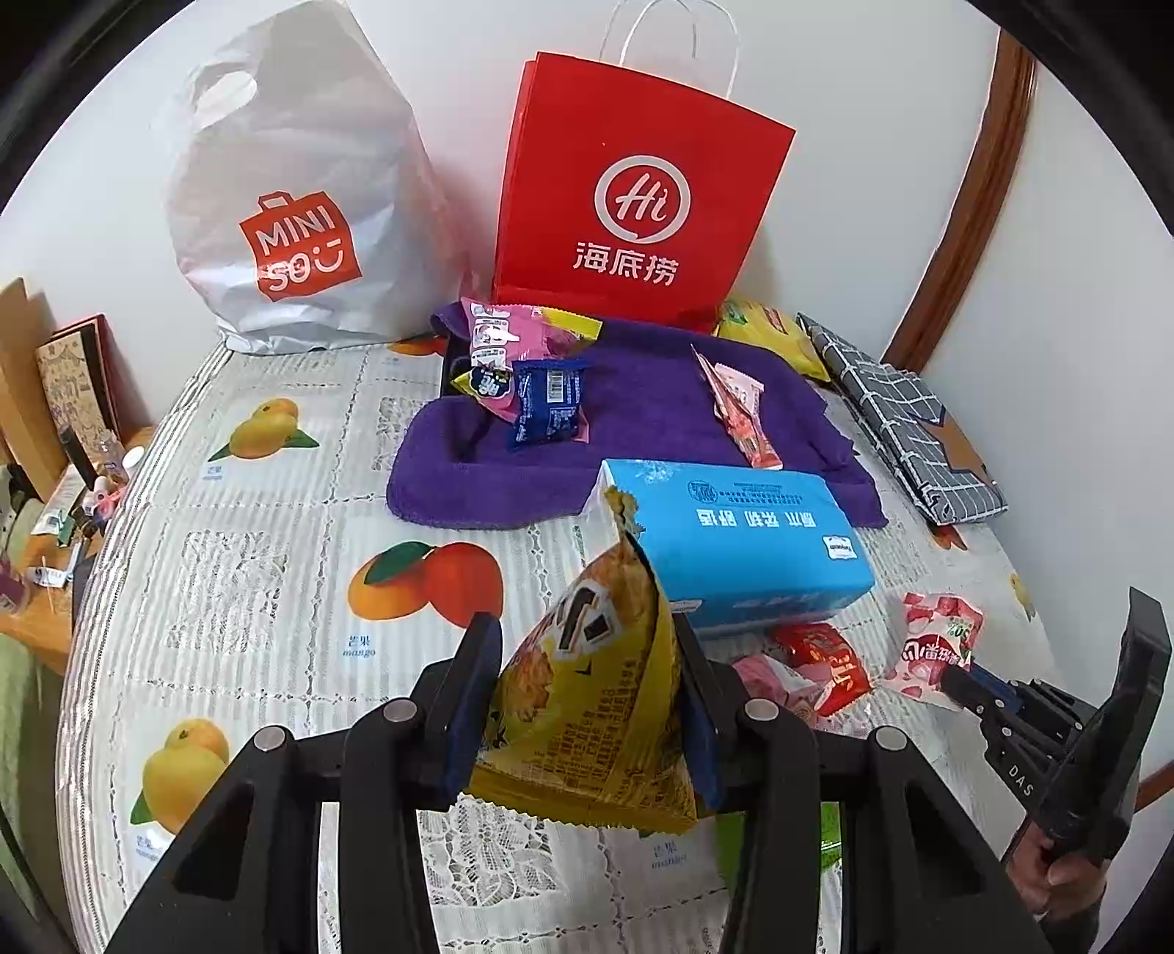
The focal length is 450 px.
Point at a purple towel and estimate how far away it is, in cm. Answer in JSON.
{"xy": [458, 475], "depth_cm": 23.1}
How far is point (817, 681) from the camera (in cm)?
17.8
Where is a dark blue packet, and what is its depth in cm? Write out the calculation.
Pixel: (548, 385)
Opposite edges: (548, 359), (548, 440)
Size in pixels = 440 - 359 = 81 px
Physical size ≈ 5.4 cm
Distance from the camera = focal length · physical size / size in pixels = 450 · 5.4 / 81 = 30.0 cm
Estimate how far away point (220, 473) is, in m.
0.23
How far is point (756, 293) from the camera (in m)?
0.53
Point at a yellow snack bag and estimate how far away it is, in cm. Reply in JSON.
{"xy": [580, 743], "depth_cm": 8.1}
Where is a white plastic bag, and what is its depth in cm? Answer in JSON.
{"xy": [307, 210], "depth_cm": 22.8}
